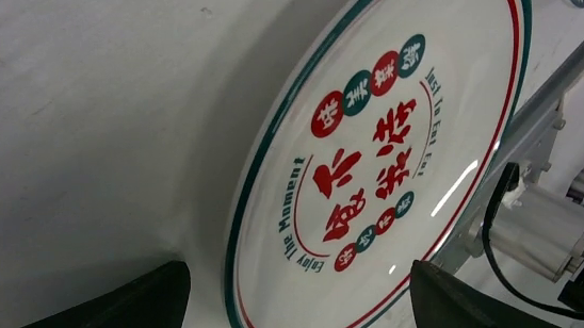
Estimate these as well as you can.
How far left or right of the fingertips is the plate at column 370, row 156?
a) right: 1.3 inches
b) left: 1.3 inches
a) right: 1.3 inches

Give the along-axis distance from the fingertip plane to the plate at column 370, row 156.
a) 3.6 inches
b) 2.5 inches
b) 2.5 inches

